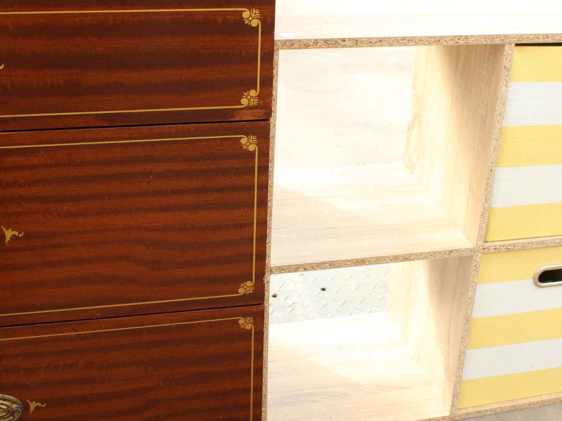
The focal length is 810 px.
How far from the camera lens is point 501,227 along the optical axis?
158cm

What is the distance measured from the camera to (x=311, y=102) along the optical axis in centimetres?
353

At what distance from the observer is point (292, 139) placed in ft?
10.3

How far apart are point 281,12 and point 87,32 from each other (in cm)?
40

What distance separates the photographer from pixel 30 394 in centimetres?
143

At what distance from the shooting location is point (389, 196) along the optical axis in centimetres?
178

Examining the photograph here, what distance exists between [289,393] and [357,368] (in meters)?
0.19

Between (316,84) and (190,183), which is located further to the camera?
(316,84)

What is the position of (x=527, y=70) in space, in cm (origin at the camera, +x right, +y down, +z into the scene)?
(44, -25, 143)

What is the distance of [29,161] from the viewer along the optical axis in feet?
4.11

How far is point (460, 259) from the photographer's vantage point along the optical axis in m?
1.65

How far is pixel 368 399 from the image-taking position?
1.81 meters

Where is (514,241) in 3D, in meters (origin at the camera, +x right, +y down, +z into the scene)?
(0.46, 0.06, 1.60)

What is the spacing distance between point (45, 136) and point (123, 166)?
4.9 inches

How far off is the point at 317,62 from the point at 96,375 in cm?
285

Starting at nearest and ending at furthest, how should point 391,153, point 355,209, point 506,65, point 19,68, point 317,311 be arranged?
1. point 19,68
2. point 506,65
3. point 355,209
4. point 317,311
5. point 391,153

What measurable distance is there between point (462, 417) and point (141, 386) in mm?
738

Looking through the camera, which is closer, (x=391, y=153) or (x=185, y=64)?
(x=185, y=64)

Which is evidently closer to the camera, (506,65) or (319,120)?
(506,65)

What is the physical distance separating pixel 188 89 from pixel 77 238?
0.30 meters

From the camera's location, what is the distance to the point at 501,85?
1432 mm

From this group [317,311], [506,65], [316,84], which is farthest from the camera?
[316,84]

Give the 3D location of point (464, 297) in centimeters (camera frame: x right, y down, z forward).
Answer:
(37, 18, 164)
